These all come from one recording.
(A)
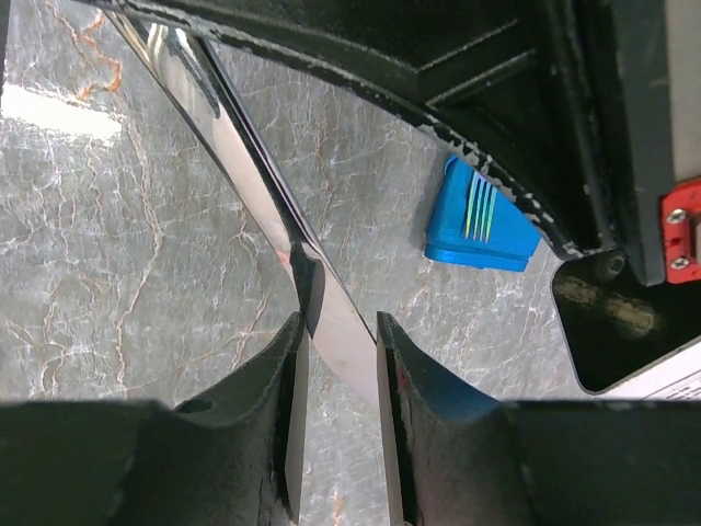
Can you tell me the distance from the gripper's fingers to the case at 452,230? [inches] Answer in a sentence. The gap is 5.8 inches.
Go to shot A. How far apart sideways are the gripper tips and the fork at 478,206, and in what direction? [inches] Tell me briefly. 3.4 inches right, roughly.
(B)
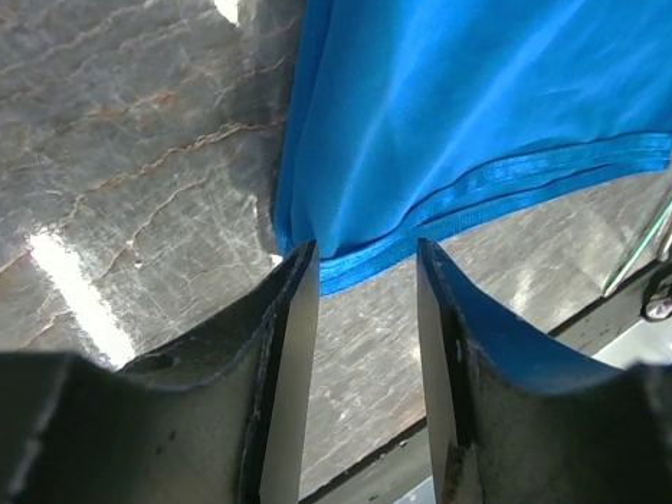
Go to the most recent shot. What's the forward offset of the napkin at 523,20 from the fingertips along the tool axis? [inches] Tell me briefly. 2.7 inches ahead.
